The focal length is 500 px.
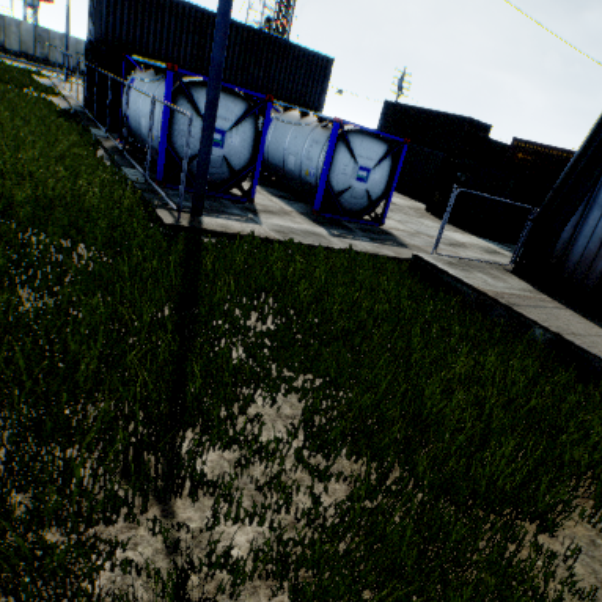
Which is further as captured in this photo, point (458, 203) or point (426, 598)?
point (458, 203)

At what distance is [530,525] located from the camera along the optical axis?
466cm

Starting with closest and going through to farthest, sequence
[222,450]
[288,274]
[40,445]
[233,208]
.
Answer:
[40,445], [222,450], [288,274], [233,208]

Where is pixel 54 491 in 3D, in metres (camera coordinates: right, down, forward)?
(-1.64, 1.29, 3.36)

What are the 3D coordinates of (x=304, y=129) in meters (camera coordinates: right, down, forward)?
(0.23, -5.94, 19.16)

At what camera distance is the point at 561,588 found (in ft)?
11.8

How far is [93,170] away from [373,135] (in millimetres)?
8817

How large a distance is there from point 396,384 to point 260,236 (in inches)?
275

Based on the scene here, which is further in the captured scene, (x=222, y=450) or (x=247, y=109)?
(x=247, y=109)

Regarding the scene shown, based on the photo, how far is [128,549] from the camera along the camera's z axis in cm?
345

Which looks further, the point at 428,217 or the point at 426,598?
the point at 428,217

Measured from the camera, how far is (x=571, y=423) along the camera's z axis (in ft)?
19.9

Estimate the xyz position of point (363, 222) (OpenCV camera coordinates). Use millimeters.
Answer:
(2359, -2713, 18684)

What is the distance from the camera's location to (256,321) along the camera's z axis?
7945 millimetres

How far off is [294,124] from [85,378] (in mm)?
16635

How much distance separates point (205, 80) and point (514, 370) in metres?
11.9

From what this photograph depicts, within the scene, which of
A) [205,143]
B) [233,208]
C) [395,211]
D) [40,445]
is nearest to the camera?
[40,445]

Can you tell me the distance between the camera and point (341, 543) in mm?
3937

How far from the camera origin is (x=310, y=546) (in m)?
3.78

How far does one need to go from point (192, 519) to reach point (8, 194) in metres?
7.79

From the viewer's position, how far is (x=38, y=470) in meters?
4.05

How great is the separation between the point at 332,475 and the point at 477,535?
1.43 m

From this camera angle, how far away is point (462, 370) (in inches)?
271
